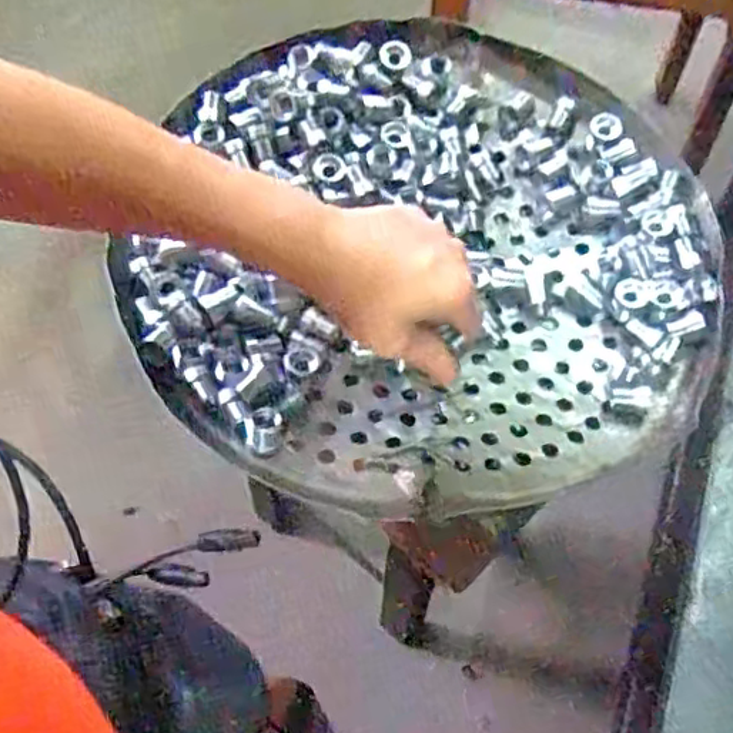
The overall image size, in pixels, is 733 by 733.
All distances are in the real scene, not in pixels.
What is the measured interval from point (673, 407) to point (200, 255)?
1.005ft

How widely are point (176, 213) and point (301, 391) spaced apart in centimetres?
13.3

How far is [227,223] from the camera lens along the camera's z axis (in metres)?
0.404

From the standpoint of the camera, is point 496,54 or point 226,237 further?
point 496,54

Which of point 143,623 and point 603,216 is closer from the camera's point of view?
point 143,623

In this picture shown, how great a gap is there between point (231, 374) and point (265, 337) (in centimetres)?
4.1

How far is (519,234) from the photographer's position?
593 millimetres

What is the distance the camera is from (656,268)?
0.545 m

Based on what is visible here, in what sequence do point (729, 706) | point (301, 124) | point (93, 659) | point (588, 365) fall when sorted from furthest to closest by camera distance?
1. point (301, 124)
2. point (588, 365)
3. point (93, 659)
4. point (729, 706)

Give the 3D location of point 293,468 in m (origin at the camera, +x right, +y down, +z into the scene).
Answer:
(-0.042, 0.058, 0.464)

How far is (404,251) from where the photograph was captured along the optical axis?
0.420 m

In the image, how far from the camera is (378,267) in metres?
0.419

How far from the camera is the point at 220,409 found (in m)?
0.473

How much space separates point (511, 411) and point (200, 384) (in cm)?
18.9

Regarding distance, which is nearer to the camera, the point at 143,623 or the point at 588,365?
the point at 143,623

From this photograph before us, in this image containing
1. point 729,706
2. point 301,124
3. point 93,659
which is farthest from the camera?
point 301,124

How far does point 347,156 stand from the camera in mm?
595

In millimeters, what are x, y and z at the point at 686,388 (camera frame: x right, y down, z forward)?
(203, 14, 520)

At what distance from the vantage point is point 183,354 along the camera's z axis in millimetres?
491

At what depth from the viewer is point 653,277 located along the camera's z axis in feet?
1.783

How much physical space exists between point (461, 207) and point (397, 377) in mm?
139

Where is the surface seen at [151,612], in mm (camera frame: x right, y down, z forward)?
(-117, 134, 437)

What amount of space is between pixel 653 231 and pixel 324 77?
9.83 inches
